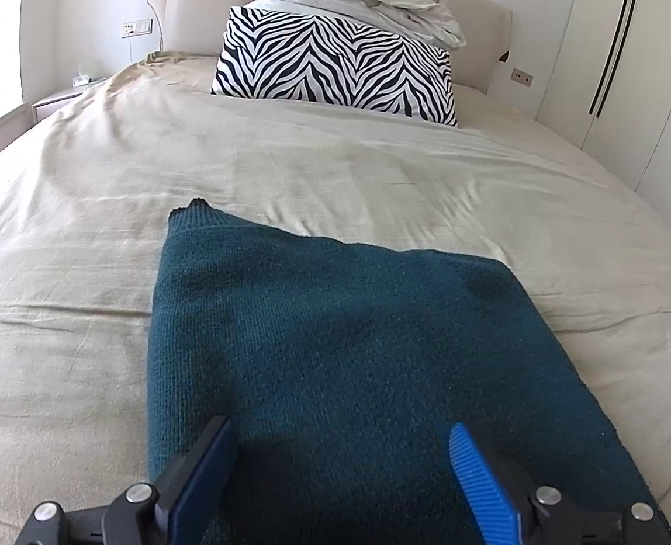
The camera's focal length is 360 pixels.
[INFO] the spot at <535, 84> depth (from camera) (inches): 86.5
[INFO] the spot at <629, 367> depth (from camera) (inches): 9.9
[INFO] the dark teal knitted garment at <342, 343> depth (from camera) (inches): 6.6
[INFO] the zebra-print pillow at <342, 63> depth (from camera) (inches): 31.9
